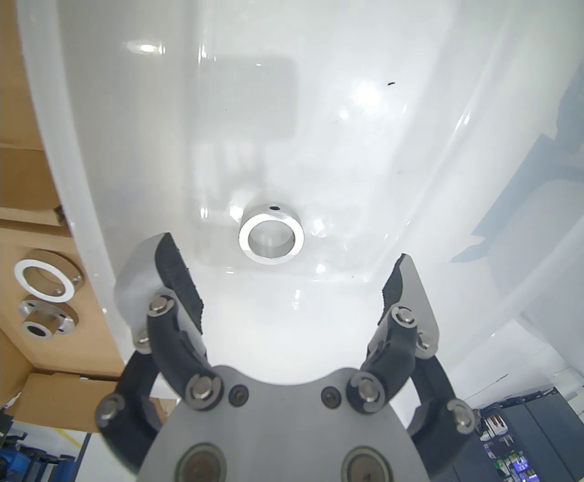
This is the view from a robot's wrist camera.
For this image, determine the depth of pixel (417, 341).
=> Approximately 0.081 m
Say whether the metal collar at (271, 234) sits closer to the lens than pixel (205, 289) does. Answer yes or no.
=> Yes
how much further back is pixel (214, 306) compared to pixel (101, 165)
=> Approximately 0.092 m
What's the depth of pixel (465, 78) in this frame?
=> Approximately 0.128 m
